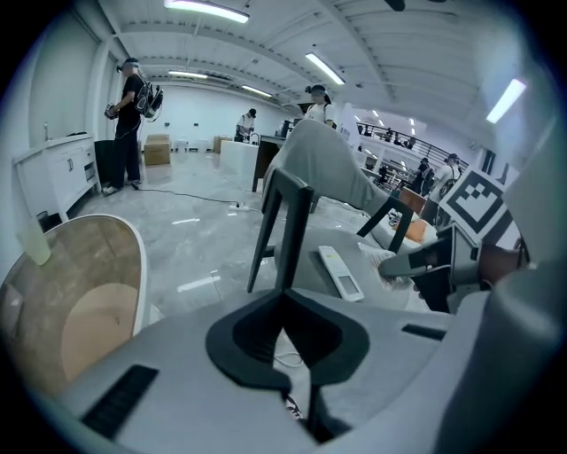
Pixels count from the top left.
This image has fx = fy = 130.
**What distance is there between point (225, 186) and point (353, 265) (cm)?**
190.0

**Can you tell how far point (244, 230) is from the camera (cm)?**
109.2

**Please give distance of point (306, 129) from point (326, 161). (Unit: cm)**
14.3

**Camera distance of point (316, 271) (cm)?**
29.3

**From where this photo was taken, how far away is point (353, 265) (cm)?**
33.2

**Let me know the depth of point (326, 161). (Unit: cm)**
46.6

